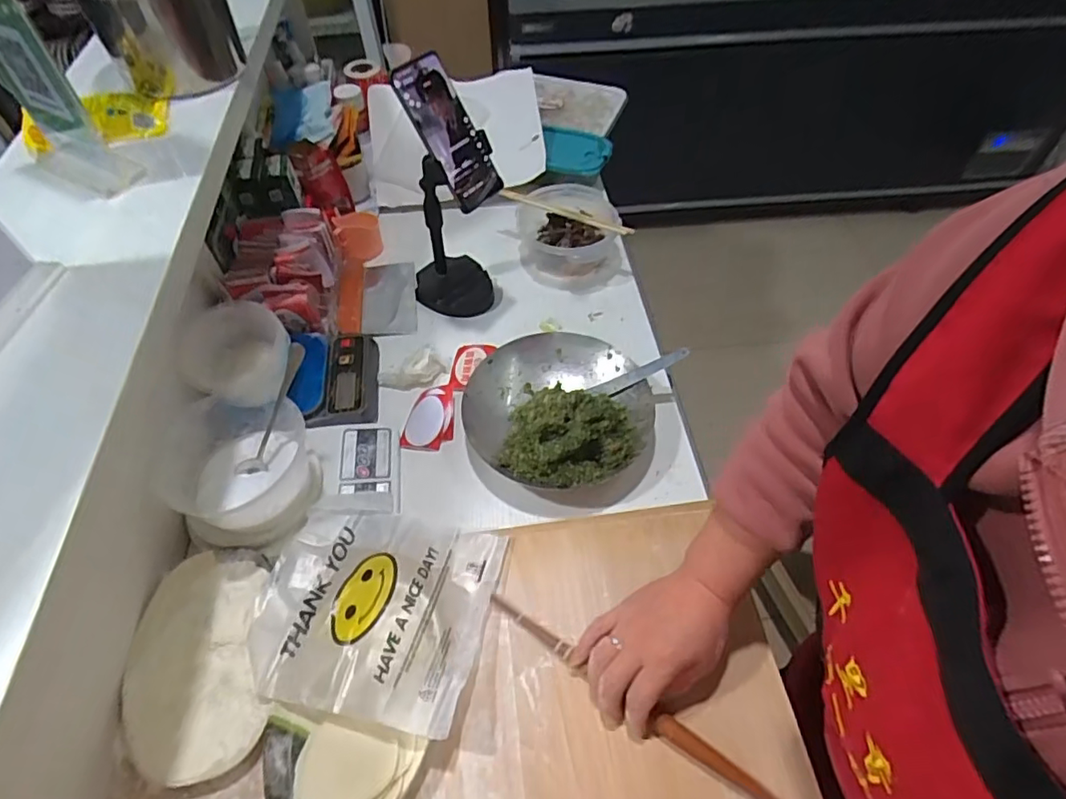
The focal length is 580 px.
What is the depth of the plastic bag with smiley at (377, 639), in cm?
54.9
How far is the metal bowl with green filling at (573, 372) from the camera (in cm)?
68.8
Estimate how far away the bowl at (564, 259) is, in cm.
89.0
